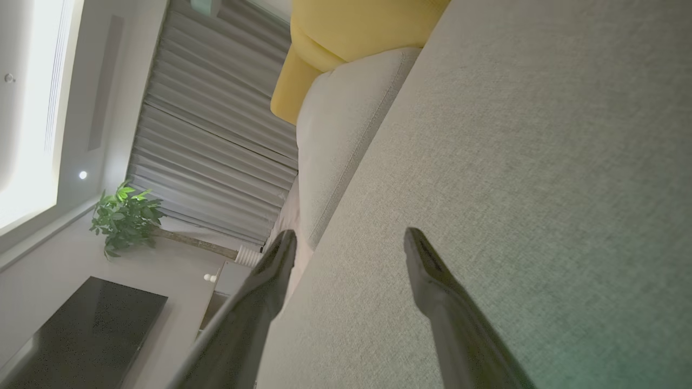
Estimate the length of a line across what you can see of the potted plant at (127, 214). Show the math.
Physical size ≈ 77.7 cm
Edges: (114, 256), (136, 190)
Size in pixels = √((136 − 114)² + (256 − 190)²) = 70 px
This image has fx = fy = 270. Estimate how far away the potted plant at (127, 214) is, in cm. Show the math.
Depth = focal length × physical size / size in pixels = 270 × 77.7 / 70 = 299.7 cm
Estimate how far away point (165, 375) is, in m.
2.126
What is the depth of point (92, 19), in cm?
231.8
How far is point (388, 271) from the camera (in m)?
0.228
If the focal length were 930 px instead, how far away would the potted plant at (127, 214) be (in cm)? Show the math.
Depth = focal length × physical size / size in pixels = 930 × 77.7 / 70 = 1032.3 cm
